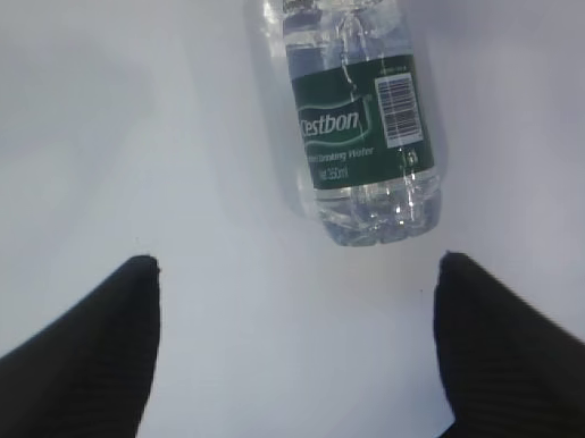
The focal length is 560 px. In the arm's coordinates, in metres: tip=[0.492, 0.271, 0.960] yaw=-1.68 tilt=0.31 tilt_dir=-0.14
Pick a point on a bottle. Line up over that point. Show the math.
Bottle: at (375, 179)
Where the gripper would land: (287, 185)
Gap right in the image ≈ 0.039 m
Gap up in the image ≈ 0.010 m
Image right, in the arm's axes = (cos(yaw), sin(yaw)) = (cos(-1.68), sin(-1.68)) = (-0.109, -0.994)
Image up, in the arm's axes = (-sin(yaw), cos(yaw)) = (0.994, -0.109)
Move = gap right · image right + gap up · image up = 0.039 · (-0.109, -0.994) + 0.010 · (0.994, -0.109) = (0.006, -0.040) m
Goal = tip + move = (0.492, 0.271) + (0.006, -0.040) = (0.498, 0.231) m
Distance to move = √(0.006² + (-0.040)²) = 0.040 m
Lined up already (within 0.02 m)? 0.040 ≥ 0.02, so no
